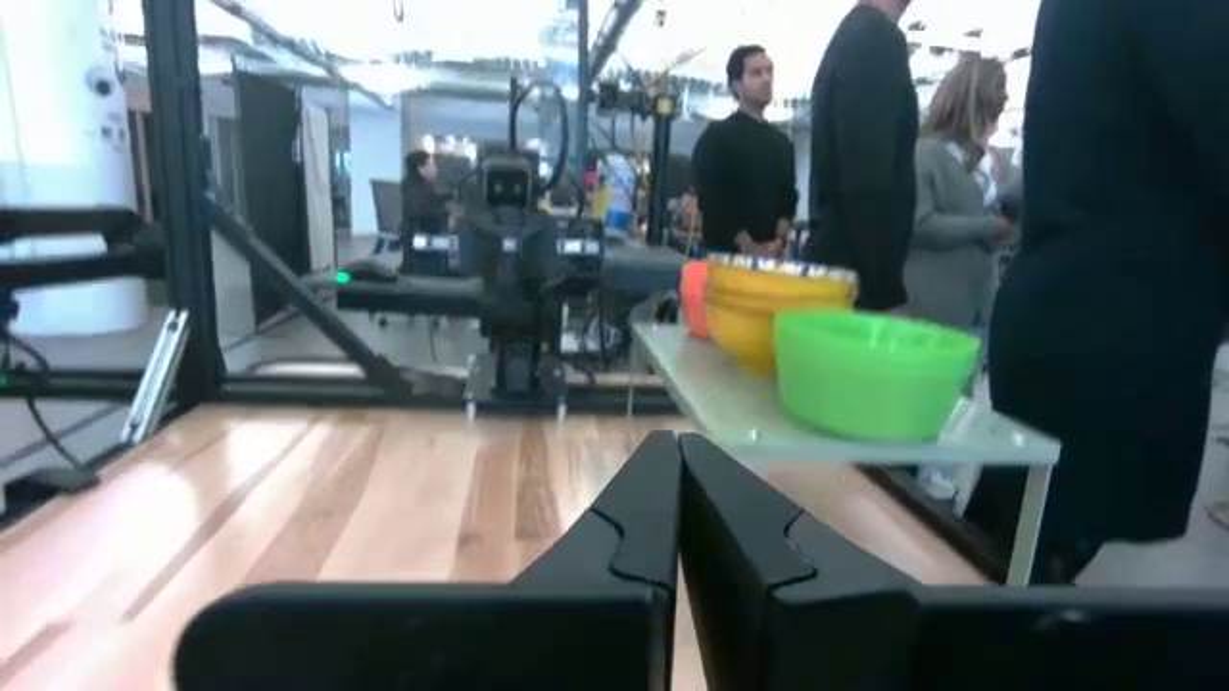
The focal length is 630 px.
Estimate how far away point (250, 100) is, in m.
3.283
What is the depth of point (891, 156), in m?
1.259
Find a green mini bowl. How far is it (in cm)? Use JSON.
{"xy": [872, 367], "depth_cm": 33.3}
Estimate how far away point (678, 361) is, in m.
0.515
